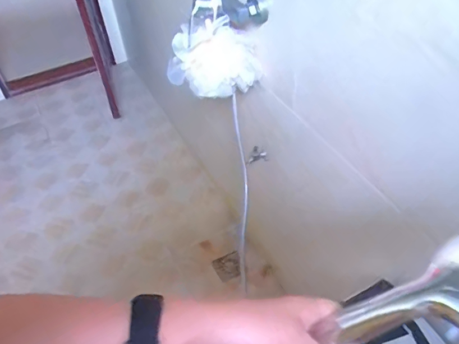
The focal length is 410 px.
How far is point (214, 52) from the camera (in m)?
0.89
